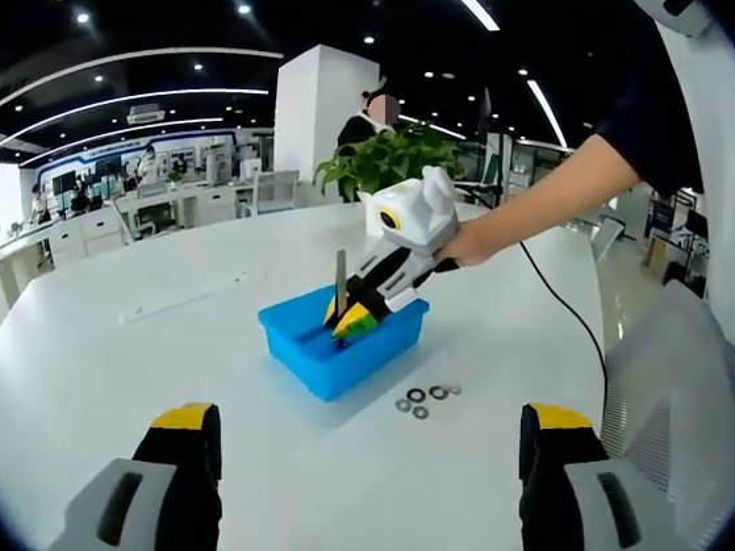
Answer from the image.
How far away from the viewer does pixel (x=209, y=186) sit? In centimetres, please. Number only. 279.7
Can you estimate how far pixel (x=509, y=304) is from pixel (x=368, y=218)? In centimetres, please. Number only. 49.2
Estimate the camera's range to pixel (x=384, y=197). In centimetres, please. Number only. 26.9
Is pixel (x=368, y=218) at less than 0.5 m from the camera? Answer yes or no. No.
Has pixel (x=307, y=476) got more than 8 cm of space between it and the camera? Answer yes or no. Yes.
